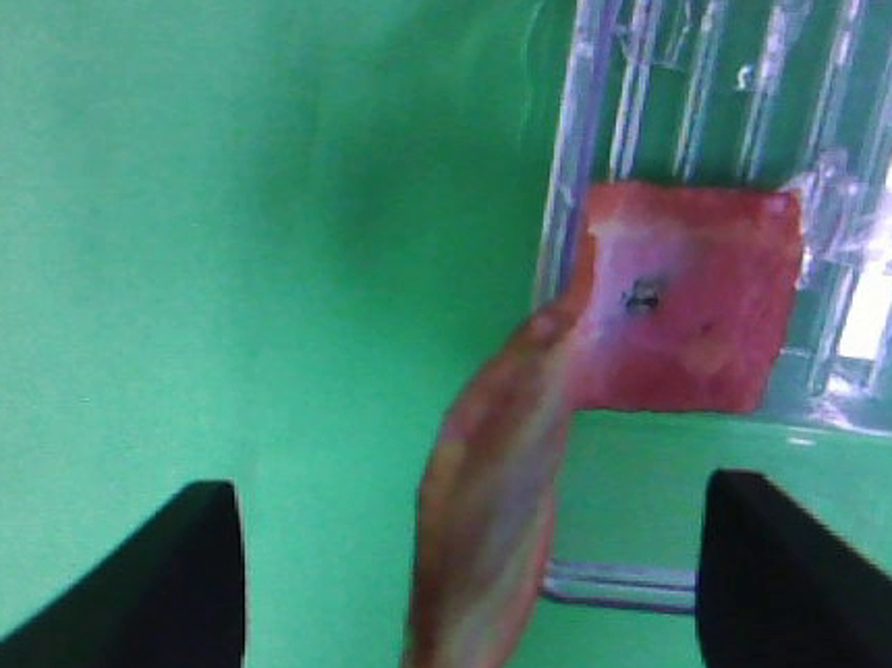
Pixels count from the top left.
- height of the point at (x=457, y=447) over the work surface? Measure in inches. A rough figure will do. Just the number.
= 4
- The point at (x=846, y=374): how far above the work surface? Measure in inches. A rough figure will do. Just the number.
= 0
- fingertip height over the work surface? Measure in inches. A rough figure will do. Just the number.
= 3
